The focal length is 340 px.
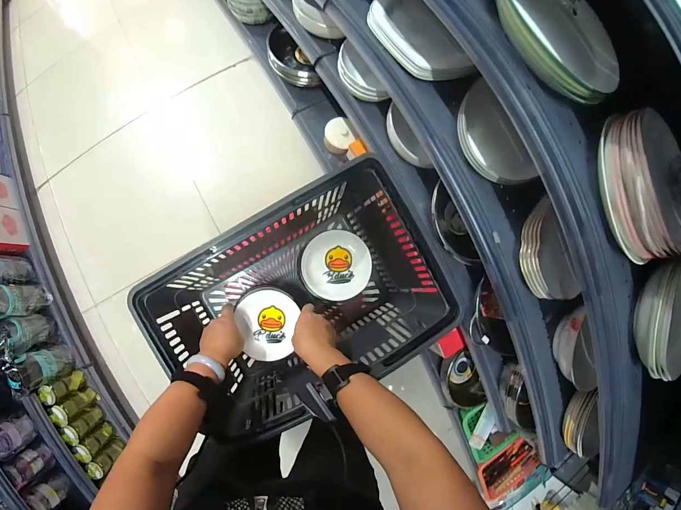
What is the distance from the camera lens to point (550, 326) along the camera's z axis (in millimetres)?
614

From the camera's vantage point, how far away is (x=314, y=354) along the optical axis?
19.71 inches

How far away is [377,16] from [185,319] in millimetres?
665

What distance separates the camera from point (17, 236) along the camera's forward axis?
0.807 meters

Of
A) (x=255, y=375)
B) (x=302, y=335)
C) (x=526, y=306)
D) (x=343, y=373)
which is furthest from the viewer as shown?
(x=255, y=375)

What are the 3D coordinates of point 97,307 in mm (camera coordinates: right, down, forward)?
(-932, 231, 1072)

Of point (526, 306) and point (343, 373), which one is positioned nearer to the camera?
point (343, 373)

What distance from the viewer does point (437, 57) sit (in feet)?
1.723

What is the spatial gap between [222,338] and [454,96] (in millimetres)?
584

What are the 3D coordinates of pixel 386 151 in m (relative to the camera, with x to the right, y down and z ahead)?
(0.121, -0.254, 0.814)

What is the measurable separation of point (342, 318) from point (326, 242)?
8.61 inches

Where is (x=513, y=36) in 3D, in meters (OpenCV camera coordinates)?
(0.212, -0.233, 0.290)

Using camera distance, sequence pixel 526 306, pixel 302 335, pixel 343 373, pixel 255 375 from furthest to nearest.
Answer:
pixel 255 375, pixel 526 306, pixel 302 335, pixel 343 373

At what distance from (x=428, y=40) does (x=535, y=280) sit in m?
0.480

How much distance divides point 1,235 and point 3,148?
471mm

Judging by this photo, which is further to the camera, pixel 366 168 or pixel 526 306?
pixel 526 306

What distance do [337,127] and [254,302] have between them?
2.075ft

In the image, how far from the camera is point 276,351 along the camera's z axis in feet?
1.983

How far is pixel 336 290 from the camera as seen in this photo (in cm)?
63.0

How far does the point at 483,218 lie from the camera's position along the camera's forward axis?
0.575m

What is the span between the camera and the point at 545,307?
0.606 m

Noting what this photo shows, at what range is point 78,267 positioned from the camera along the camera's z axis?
106.5 cm
